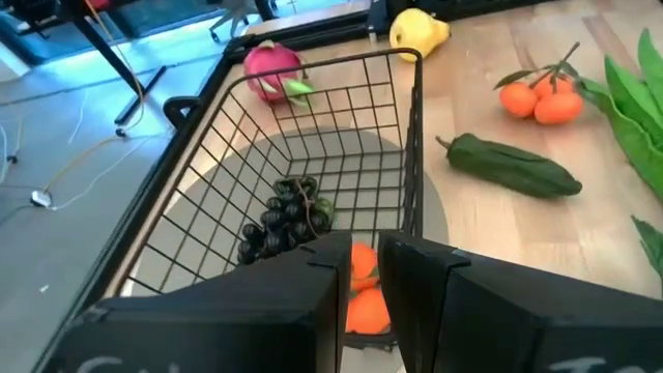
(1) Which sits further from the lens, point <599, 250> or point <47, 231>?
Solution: Point <47, 231>.
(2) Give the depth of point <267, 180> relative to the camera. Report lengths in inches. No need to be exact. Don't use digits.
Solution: Nineteen inches.
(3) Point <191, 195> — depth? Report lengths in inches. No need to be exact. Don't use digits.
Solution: Twenty inches.
